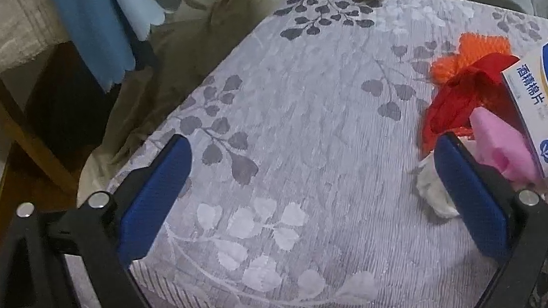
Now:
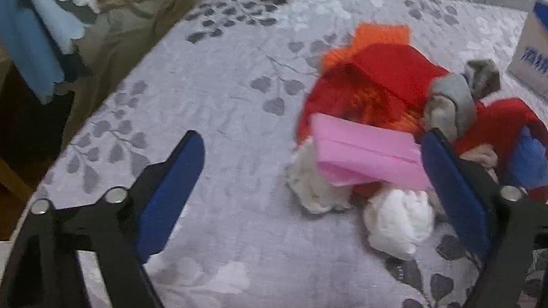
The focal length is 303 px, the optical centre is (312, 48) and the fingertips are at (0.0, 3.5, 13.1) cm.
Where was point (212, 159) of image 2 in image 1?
[331, 164]
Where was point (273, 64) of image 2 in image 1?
[380, 67]
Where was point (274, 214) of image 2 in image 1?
[401, 221]
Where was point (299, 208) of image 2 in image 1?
[426, 214]
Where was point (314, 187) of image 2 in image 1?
[445, 192]
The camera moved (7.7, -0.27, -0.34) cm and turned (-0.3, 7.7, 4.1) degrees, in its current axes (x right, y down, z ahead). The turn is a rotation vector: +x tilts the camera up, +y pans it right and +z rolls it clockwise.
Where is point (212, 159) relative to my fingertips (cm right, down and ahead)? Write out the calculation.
Same point in image 1: (331, 164)
Lens distortion: too large to triangulate
Depth by eye ~ 24.2 cm
Right of the camera ~ -8.7 cm
Down from the camera ~ 9.7 cm
From the fingertips = (right, down, depth) - fingertips = (-8.7, 9.7, 24.2) - (0.0, 3.5, 13.1) = (-8.7, 6.2, 11.1) cm
Between the fingers? no
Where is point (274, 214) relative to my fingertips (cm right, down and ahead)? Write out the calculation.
Same point in image 1: (401, 221)
Lens distortion: too large to triangulate
Depth by eye ~ 20.2 cm
Right of the camera ~ -2.8 cm
Down from the camera ~ 12.5 cm
From the fingertips = (right, down, depth) - fingertips = (-2.8, 12.5, 20.2) - (0.0, 3.5, 13.1) = (-2.8, 9.0, 7.1) cm
Between the fingers? no
